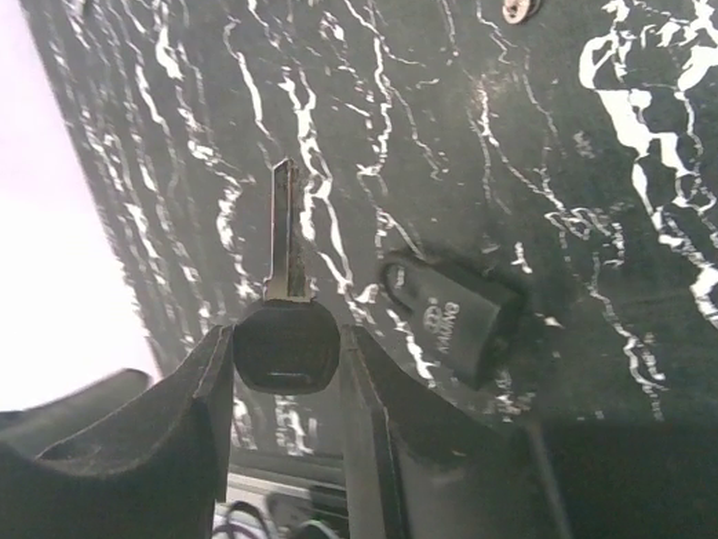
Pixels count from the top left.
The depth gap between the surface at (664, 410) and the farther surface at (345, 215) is 10 cm.
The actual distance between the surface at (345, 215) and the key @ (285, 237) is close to 25 cm.
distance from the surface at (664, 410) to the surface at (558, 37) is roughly 17 cm
